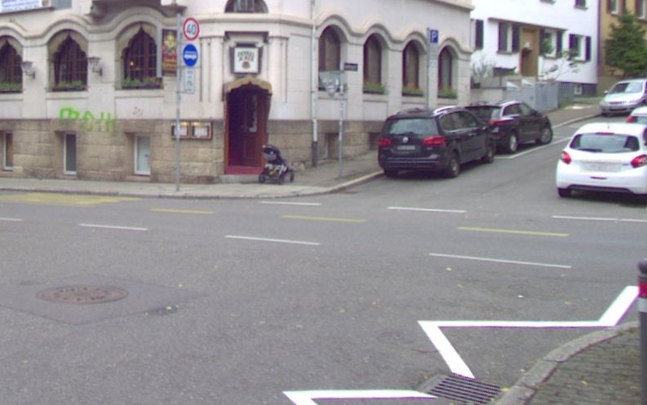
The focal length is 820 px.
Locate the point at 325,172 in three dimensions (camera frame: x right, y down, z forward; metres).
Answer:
(0.02, -0.78, 21.89)

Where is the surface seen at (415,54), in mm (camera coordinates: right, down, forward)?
(3206, -5152, 30440)

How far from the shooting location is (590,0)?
2083 inches

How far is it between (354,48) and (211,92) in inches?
303

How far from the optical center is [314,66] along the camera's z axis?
25585mm

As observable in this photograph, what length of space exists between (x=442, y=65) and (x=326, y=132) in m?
12.2

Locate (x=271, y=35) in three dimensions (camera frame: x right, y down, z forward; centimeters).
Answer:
(-139, -439, 2228)

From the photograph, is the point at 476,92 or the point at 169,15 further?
the point at 476,92

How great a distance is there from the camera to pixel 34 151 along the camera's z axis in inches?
967

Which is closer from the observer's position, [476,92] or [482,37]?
[476,92]

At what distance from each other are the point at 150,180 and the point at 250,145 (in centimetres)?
293

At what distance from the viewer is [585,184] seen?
1788cm

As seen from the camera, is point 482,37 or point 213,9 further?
point 482,37

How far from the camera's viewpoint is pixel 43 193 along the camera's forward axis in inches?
885

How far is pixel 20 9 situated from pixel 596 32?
37.3 meters

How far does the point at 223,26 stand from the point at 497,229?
1016 centimetres

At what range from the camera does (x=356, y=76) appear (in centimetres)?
2798

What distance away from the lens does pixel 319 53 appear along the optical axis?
83.8 ft

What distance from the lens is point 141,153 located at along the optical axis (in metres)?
22.5

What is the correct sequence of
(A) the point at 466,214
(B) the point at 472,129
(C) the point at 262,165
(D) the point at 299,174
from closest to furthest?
1. (A) the point at 466,214
2. (C) the point at 262,165
3. (D) the point at 299,174
4. (B) the point at 472,129

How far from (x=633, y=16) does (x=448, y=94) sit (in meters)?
29.9

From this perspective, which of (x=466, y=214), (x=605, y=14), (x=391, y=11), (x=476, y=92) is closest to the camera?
(x=466, y=214)

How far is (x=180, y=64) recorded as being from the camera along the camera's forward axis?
20.2m
